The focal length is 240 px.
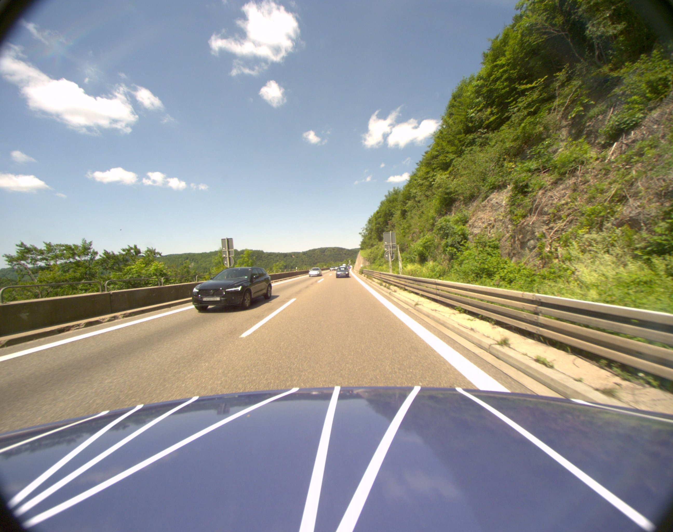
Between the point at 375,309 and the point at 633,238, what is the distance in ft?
21.6

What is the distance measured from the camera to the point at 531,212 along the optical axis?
9.79 m

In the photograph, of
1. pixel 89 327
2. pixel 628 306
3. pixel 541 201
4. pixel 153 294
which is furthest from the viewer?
pixel 153 294

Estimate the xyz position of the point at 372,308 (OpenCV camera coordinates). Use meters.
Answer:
(1.32, 1.50, 8.89)

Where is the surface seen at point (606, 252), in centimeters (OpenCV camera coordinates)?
(695, -41, 610)

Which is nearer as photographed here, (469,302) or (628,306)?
(628,306)

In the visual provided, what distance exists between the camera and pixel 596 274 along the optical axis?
5.82 metres

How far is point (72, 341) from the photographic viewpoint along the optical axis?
5.83 m

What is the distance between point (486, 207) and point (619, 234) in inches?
299

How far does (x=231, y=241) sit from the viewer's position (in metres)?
17.1

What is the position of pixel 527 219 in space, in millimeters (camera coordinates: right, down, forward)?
(7917, -2042, 9846)

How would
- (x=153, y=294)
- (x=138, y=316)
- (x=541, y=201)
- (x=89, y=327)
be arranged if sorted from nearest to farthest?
(x=89, y=327), (x=138, y=316), (x=541, y=201), (x=153, y=294)

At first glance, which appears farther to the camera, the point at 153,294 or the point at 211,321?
the point at 153,294

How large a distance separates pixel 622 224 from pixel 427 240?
13872mm

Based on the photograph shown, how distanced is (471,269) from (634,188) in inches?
183

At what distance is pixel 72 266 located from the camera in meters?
14.0

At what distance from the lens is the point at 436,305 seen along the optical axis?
26.5 feet

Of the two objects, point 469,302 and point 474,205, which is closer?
point 469,302

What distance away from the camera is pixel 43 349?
527 cm

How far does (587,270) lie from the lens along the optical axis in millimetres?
6169

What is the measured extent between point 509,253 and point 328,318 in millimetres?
8478

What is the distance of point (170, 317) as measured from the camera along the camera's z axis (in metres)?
8.52

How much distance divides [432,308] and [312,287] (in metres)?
11.6
